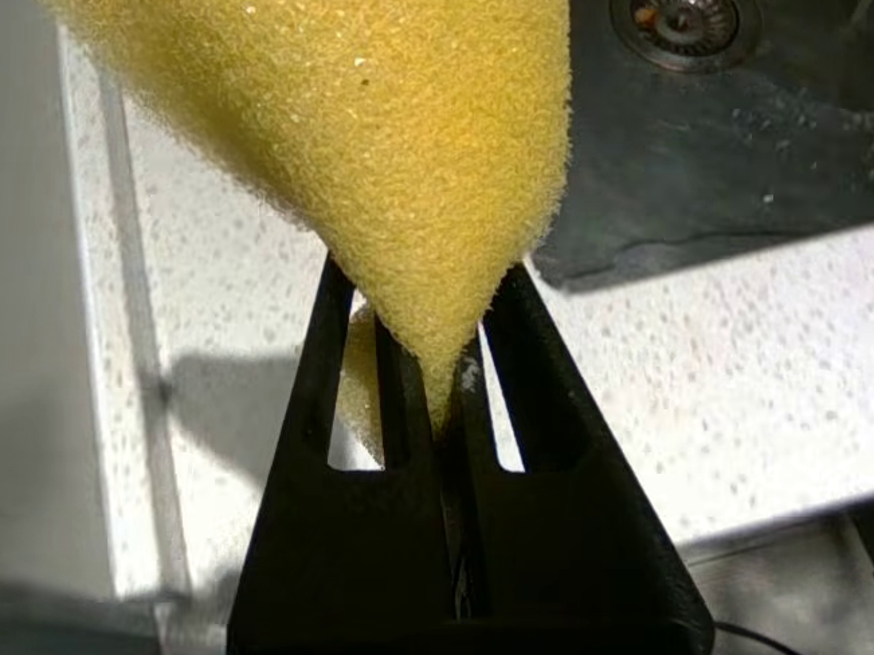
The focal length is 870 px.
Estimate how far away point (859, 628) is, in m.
1.031
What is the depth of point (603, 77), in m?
0.691
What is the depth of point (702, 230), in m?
0.608
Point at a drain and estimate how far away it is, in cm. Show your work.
Pixel: (686, 14)
Edge pixels: (612, 14), (759, 14)
Apparent size = 759 - 612 = 147 px
True size: about 11.5 cm
Distance from the camera = focal length * true size / apparent size = 870 * 11.5 / 147 = 68.1 cm
